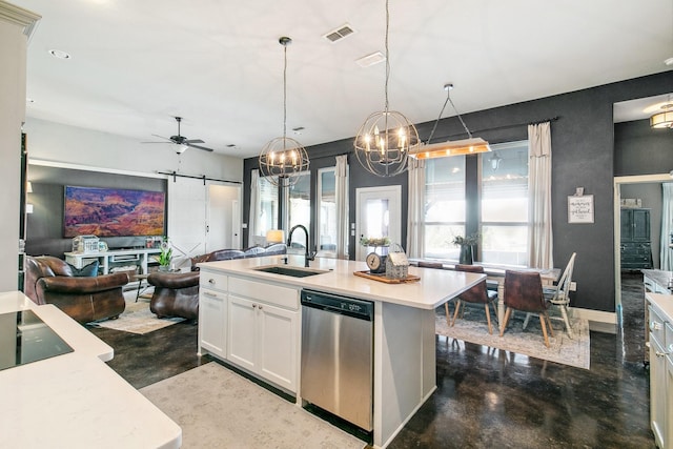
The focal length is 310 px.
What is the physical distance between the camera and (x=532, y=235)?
471 cm

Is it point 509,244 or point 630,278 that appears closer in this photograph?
point 509,244

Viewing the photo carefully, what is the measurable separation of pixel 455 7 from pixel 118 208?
704cm

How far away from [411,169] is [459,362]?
3.62 m

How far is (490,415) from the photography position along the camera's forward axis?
228 cm

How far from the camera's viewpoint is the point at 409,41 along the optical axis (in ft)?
10.6

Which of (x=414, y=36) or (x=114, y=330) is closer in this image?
(x=414, y=36)

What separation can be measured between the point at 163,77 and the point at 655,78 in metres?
6.27

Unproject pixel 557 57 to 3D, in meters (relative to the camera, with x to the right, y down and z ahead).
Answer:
(2.51, -1.89, 3.56)

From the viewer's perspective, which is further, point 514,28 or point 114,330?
point 114,330

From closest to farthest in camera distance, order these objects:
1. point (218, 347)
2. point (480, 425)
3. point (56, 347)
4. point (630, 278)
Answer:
1. point (56, 347)
2. point (480, 425)
3. point (218, 347)
4. point (630, 278)

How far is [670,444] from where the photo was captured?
1.59 meters

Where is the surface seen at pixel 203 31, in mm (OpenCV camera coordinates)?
(-1304, -1896, 3086)

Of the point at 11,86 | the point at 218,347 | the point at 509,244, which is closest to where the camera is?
the point at 11,86

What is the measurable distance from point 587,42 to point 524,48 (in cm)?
59

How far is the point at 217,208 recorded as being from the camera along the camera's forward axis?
8.56 meters

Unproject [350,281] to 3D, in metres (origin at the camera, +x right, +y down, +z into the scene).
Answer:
(0.10, 0.41, 2.29)

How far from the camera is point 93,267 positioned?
4.62 m

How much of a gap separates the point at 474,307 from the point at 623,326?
5.99ft

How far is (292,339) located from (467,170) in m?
4.37

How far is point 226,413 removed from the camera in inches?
89.2

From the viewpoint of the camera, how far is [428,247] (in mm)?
5883

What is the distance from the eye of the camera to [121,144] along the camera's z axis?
267 inches
